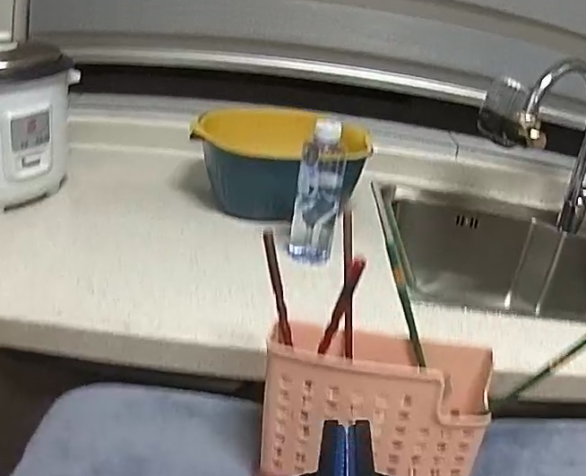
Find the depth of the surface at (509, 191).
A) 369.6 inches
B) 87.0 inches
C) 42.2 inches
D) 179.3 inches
C
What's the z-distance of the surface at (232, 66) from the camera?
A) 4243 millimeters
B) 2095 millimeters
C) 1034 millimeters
C
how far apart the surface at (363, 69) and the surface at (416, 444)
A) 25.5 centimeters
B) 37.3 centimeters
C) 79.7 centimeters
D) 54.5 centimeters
C
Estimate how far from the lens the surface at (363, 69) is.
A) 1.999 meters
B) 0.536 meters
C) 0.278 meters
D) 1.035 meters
D
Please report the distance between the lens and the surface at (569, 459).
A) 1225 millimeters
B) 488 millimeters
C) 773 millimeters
B
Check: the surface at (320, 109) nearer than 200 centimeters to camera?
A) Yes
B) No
A
